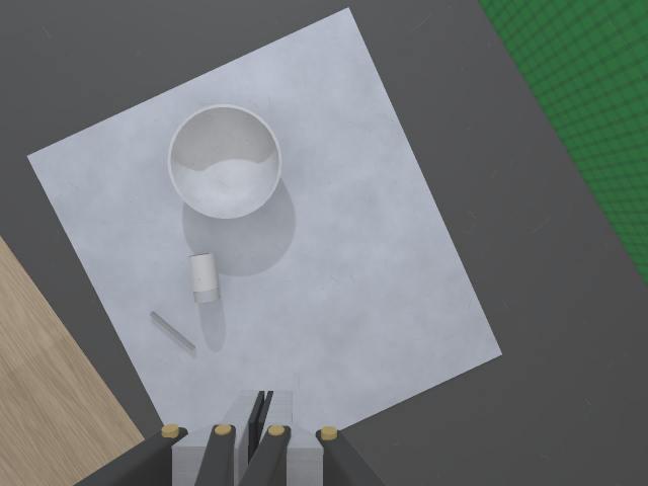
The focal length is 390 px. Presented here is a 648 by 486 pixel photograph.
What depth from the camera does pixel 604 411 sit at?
17.84 inches

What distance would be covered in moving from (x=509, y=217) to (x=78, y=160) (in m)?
0.477

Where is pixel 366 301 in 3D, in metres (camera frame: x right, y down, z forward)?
(0.047, 0.065, 0.436)

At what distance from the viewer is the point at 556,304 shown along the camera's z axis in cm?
44.4

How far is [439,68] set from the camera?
16.77 inches

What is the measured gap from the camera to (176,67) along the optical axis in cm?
41.8

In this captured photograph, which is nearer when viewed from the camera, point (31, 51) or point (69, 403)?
point (31, 51)

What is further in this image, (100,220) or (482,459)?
(482,459)

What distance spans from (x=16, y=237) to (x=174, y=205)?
0.174m

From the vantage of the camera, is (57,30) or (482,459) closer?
(57,30)

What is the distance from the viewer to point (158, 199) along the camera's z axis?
42.3 cm

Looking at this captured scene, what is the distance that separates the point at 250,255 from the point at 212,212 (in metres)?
0.064

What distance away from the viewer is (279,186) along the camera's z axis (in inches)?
16.78

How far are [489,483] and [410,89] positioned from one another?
460 mm

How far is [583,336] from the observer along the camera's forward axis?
44.7 cm

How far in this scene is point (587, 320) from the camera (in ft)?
1.465

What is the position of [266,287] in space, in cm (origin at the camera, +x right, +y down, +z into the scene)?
(-6.4, 4.9, 43.2)

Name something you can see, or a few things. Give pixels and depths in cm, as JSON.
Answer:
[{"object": "battery", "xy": [204, 277], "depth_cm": 40.4}, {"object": "bowl", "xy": [224, 161], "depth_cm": 41.9}]
